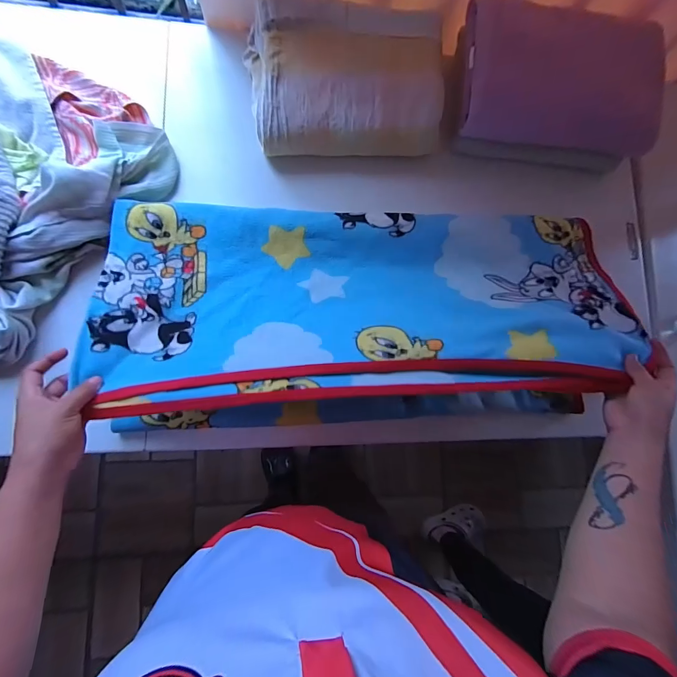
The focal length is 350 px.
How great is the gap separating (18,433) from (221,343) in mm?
220

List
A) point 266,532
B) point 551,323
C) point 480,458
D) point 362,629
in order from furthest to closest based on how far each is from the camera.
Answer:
point 480,458 → point 551,323 → point 266,532 → point 362,629

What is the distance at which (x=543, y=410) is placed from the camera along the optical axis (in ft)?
2.016

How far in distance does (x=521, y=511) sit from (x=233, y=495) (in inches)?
40.52

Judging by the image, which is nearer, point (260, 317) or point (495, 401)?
point (260, 317)

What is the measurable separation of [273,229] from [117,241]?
0.750ft

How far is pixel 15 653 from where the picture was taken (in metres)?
0.296

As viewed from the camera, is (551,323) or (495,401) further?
(495,401)

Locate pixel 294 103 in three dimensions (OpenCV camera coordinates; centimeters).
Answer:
(-7.1, -37.8, 56.6)

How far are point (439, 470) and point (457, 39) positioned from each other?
1.250 meters

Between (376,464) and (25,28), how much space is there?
1313 millimetres

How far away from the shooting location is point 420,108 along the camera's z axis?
23.12 inches

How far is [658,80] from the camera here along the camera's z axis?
0.609 metres

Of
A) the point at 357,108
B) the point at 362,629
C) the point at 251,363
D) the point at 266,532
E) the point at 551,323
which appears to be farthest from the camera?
the point at 357,108

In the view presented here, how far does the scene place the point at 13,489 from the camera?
32.4 centimetres

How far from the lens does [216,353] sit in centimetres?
45.0

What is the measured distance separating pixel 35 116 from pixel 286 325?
52.6cm

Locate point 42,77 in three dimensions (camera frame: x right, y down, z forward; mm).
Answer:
(-479, -422, 570)

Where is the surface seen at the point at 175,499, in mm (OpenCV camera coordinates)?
(-623, 618, 1347)

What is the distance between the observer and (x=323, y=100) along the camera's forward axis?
22.53 inches

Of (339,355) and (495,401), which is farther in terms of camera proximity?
(495,401)

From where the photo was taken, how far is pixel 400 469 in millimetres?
1247

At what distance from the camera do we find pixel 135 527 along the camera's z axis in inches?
49.42
